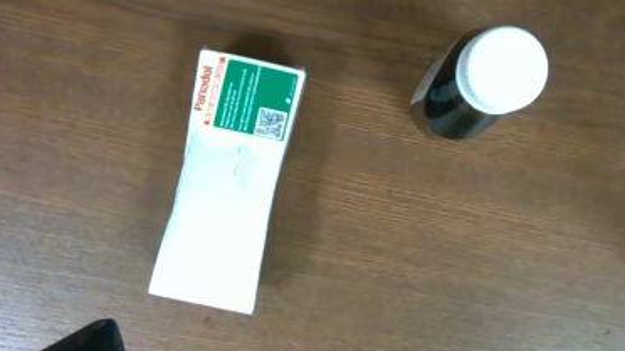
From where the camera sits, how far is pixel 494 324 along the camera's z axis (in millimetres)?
297

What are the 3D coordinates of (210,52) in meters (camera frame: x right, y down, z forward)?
(-0.047, -0.059, 0.269)

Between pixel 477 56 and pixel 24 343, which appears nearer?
pixel 477 56

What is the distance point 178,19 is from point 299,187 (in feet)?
0.358

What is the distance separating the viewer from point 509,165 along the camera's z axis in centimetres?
29.2

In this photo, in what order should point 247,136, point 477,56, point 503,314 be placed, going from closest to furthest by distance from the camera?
point 477,56 → point 247,136 → point 503,314

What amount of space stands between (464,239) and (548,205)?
0.169 ft

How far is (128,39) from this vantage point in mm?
301

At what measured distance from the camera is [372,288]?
30.0cm

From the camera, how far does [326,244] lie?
0.300 meters

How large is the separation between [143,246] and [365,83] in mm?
146

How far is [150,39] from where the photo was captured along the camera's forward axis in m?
0.300

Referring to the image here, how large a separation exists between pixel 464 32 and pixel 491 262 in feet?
0.423

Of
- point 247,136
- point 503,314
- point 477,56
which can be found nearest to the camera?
point 477,56

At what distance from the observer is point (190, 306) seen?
306 millimetres

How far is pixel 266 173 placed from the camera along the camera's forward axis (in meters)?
0.267

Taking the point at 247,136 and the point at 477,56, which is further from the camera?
the point at 247,136

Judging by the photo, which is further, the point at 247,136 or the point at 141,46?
the point at 141,46

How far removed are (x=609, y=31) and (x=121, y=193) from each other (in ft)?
0.923

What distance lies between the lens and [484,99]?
18.4cm

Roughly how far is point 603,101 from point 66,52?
29.2cm

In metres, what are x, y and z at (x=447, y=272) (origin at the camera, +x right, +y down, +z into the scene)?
(0.075, 0.054, 0.297)

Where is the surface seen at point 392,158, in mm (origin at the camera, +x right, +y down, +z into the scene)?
(44, -9, 295)
